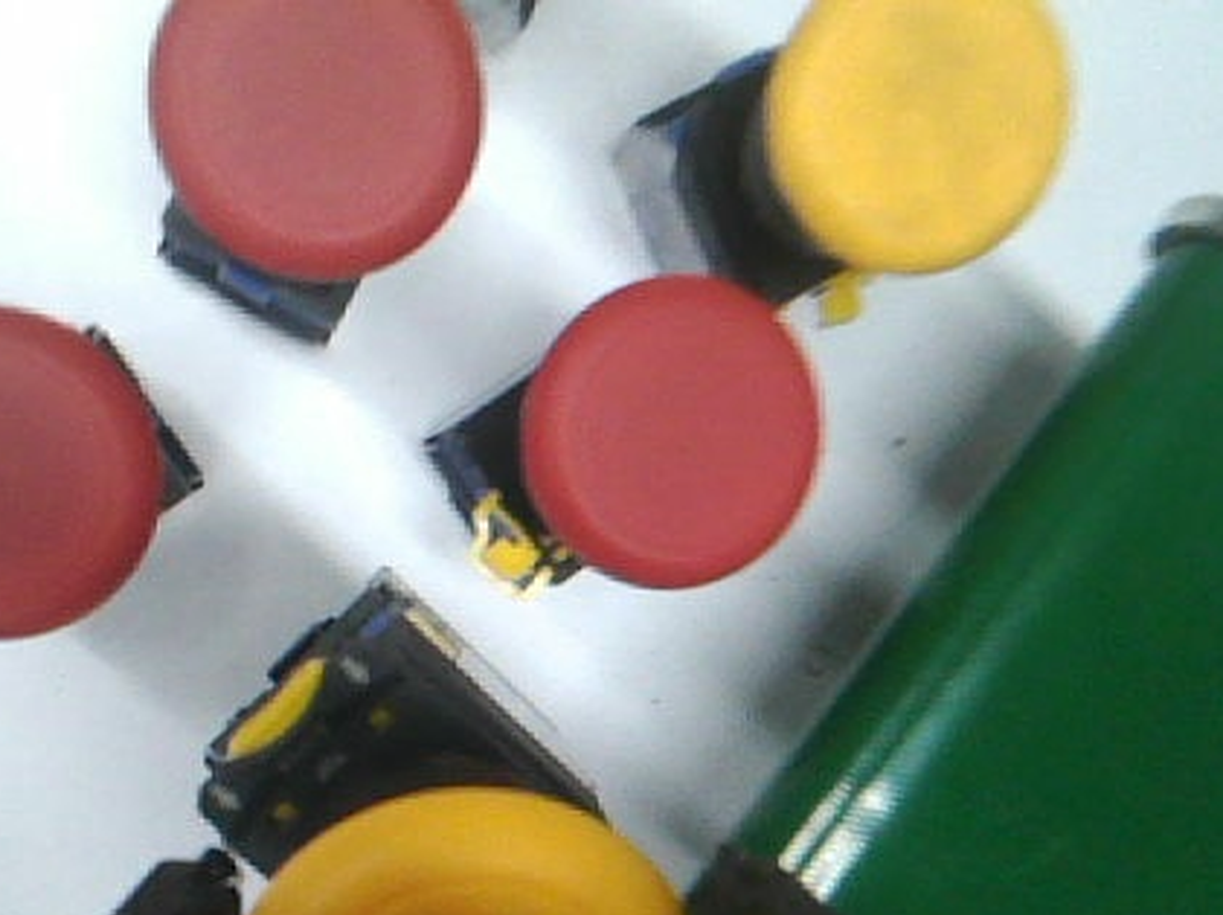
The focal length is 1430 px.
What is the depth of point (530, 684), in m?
0.256
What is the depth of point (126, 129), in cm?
23.4
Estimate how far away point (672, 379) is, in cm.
17.5
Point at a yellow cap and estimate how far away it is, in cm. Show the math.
Pixel: (919, 114)
Opposite edges: (765, 136), (1064, 136)
Apparent size = 1064 - 765 = 299 px
Real size ~ 3.7 cm
Distance = focal length * real size / apparent size = 1430 * 3.7 / 299 = 17.7 cm
